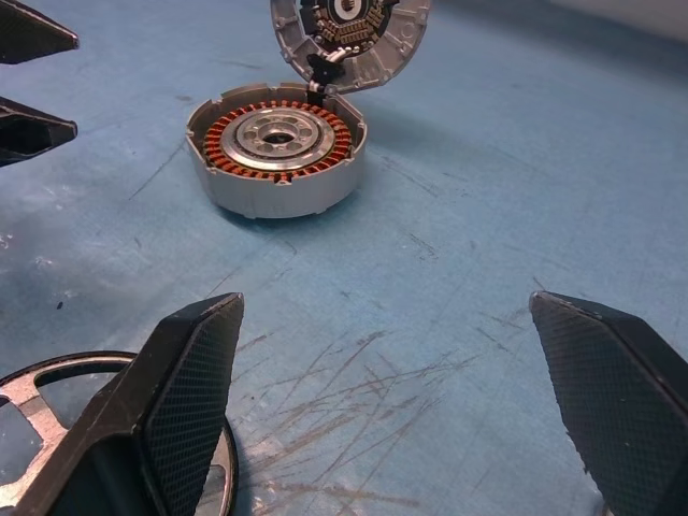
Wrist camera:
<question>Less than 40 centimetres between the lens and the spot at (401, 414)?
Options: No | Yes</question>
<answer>Yes</answer>
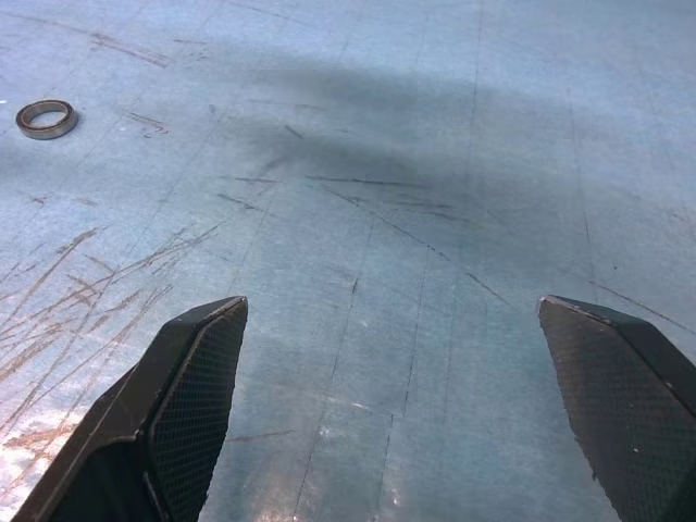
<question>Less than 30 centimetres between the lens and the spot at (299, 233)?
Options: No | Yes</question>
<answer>Yes</answer>
